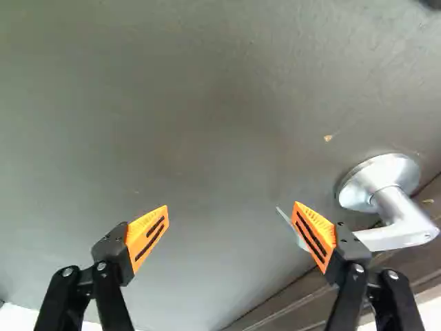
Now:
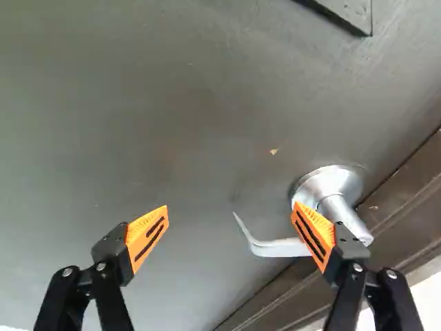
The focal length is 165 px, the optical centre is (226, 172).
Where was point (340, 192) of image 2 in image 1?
[396, 183]
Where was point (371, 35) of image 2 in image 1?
out of view
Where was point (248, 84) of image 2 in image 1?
[310, 63]
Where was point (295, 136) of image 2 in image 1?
[354, 122]
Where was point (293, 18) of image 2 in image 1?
out of view
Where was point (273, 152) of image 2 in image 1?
[326, 139]
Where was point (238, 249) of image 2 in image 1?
[272, 243]
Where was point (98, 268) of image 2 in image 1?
on the gripper
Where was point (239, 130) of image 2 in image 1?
[292, 116]
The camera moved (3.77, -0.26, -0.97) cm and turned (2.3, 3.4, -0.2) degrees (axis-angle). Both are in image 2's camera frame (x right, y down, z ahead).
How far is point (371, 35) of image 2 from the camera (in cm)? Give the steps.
Match in image 1: out of view, so can't triangulate
Estimated depth ≈ 12.0 cm
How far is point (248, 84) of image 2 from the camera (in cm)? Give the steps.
Match in image 1: (310, 63)
Lens distortion: small
With the camera's turn undone = (310, 63) rotated by (-2.3, -3.4, 0.2) degrees = (296, 75)
Shift in x = 296 - 248 = 48 px
Pixels from centre = 296 - 226 = 70 px
Depth = (focal length * move right - pixels from centre * move ahead) / shift = (165 * 3.77 - 70 * (-0.97)) / 48 = (622.05 - (-67.9)) / 48 = 689.95 / 48 = 14.4 cm
